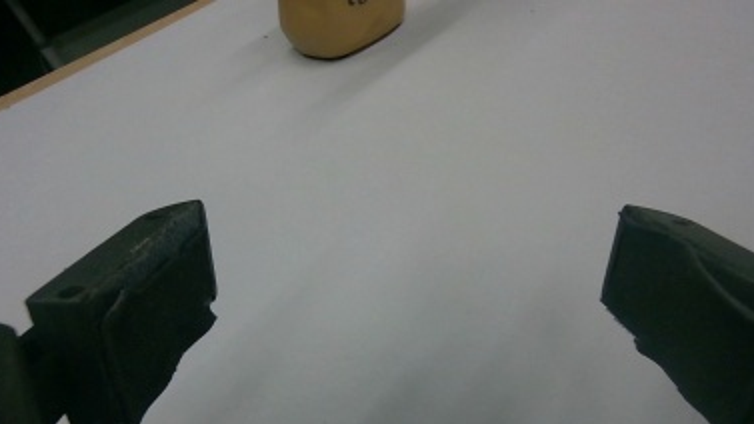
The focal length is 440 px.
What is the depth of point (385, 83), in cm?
25.1
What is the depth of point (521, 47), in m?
0.252
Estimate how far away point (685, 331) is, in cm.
7.3
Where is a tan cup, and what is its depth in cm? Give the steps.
Pixel: (333, 27)
Edges: (283, 30), (393, 30)
Apparent span = 393 - 283 = 110 px
Physical span ≈ 7.1 cm
Depth = focal length · physical span / apparent span = 440 · 7.1 / 110 = 28.4 cm
